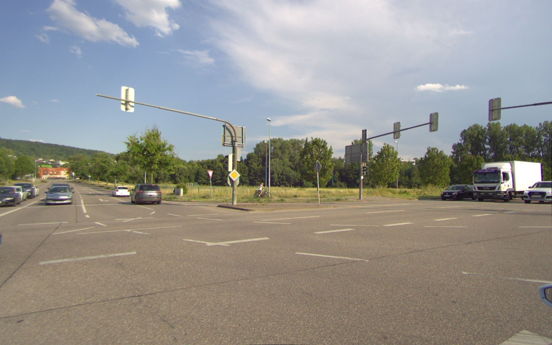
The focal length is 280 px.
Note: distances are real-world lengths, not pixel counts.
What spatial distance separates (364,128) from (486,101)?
10398mm

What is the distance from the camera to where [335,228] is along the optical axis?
325 inches

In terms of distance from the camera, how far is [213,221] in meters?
9.99

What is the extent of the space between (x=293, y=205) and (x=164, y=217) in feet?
25.1

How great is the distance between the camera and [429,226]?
8628 mm

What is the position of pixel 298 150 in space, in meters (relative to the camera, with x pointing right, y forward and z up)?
(3.14, 43.42, 3.57)

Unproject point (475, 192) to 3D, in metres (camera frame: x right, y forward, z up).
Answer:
(17.50, 25.06, -1.52)

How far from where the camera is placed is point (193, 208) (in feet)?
50.9

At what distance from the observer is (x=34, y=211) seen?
14372 mm

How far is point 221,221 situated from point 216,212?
143 inches

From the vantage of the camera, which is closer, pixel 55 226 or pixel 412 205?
pixel 55 226

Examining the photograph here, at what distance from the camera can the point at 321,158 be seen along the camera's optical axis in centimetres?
4296

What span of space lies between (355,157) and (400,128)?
5.50 meters

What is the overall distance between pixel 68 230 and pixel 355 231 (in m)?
8.27

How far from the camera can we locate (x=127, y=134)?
3629 centimetres

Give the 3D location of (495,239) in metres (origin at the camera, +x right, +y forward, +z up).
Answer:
(5.16, 6.73, -1.48)

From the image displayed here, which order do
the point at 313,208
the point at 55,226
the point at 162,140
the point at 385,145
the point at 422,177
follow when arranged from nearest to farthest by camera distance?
the point at 55,226
the point at 313,208
the point at 162,140
the point at 385,145
the point at 422,177

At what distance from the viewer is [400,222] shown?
9705 millimetres

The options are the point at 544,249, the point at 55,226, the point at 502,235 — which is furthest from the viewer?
the point at 55,226

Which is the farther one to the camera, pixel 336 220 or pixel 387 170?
pixel 387 170

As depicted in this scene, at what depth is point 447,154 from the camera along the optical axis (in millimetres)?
58796

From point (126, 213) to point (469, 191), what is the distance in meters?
26.6

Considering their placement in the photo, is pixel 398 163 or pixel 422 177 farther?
pixel 422 177
